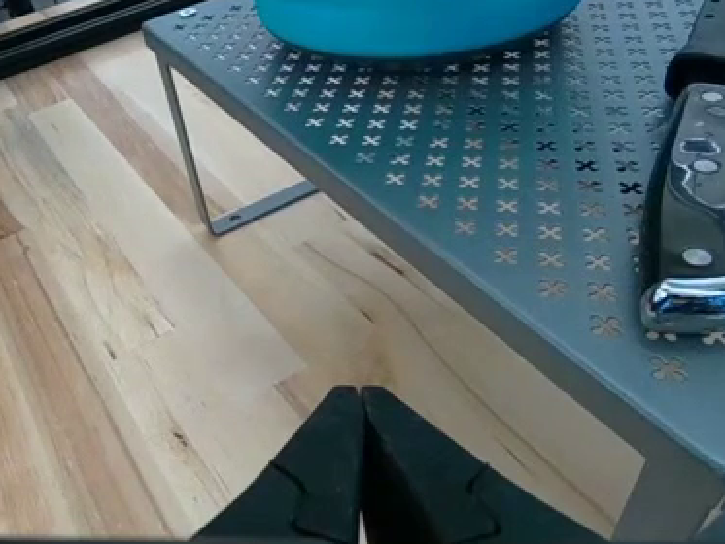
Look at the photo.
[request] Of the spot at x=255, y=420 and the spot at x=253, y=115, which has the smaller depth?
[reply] The spot at x=253, y=115 is in front.
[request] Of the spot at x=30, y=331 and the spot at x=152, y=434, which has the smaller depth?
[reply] The spot at x=152, y=434 is in front.
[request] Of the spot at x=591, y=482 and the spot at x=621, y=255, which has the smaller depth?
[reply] The spot at x=621, y=255 is in front.
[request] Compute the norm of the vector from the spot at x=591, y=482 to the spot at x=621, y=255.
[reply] Close to 5.5 in.
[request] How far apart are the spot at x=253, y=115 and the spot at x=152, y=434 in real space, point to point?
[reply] My estimate is 6.3 in.
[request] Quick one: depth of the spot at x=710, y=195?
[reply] 6.4 in, roughly.
